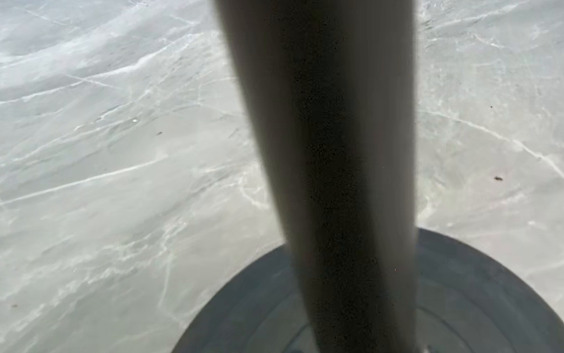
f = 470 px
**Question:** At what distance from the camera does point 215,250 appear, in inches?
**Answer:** 7

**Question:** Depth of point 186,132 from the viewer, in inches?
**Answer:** 9

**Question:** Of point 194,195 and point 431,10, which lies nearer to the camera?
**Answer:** point 194,195

